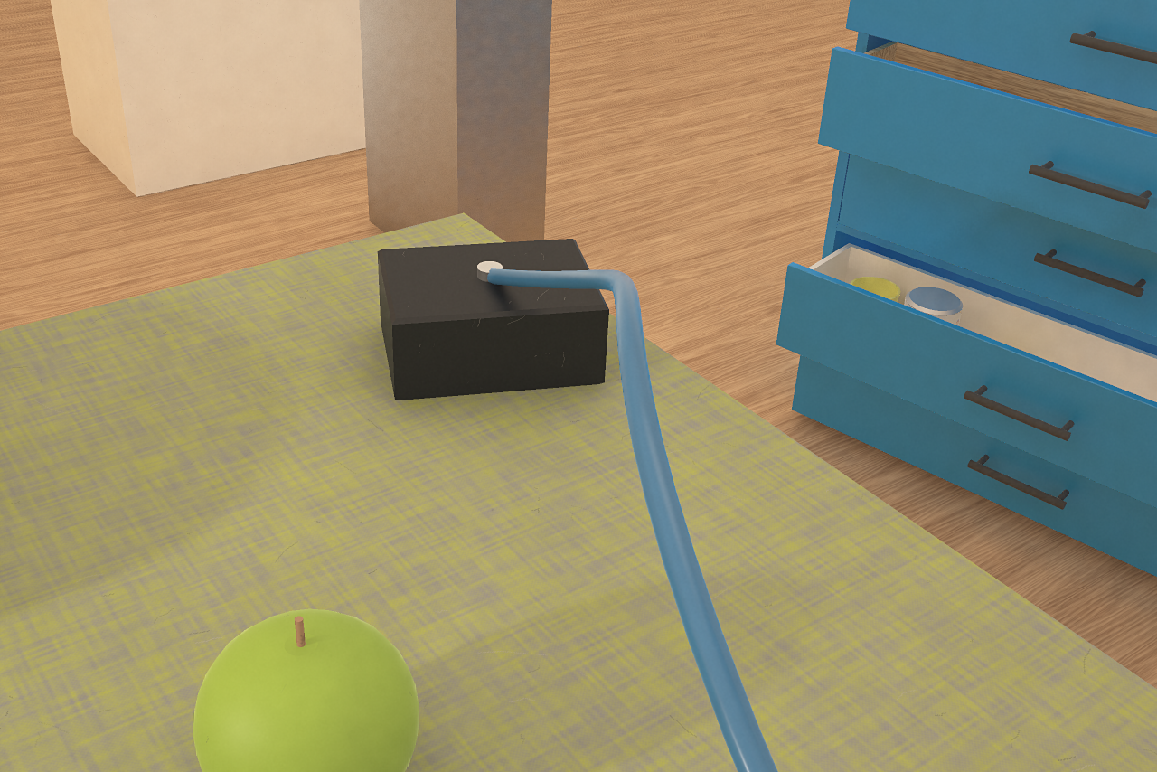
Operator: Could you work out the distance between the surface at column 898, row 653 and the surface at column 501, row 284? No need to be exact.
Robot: Roughly 252mm.
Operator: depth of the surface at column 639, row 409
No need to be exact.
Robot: Roughly 322mm.
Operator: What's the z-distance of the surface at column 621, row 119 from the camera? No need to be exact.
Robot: Roughly 2949mm.
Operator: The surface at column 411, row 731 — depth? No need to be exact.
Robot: Roughly 394mm.
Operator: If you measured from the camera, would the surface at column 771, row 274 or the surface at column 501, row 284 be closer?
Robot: The surface at column 501, row 284.
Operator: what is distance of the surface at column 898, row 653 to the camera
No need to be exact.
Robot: Roughly 484mm.
